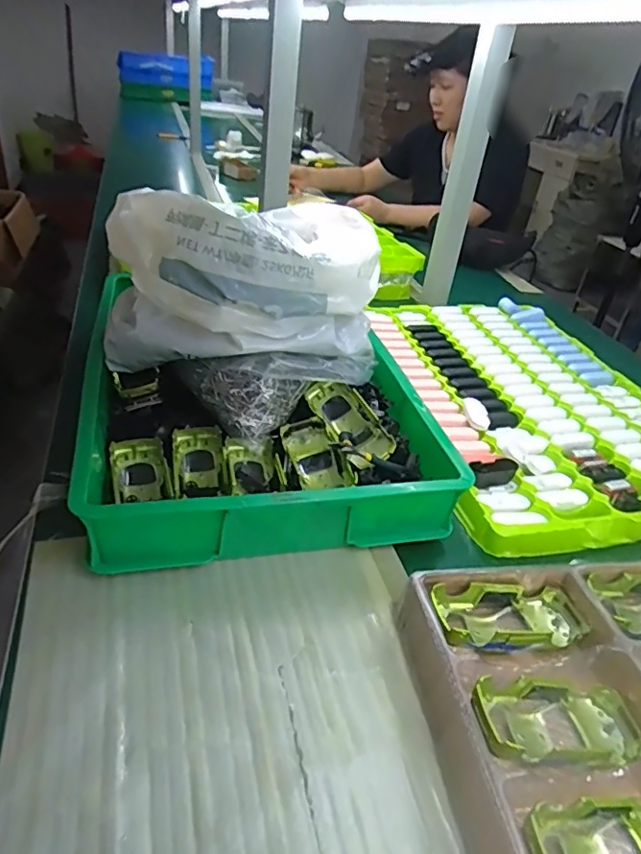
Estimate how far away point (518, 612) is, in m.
0.452
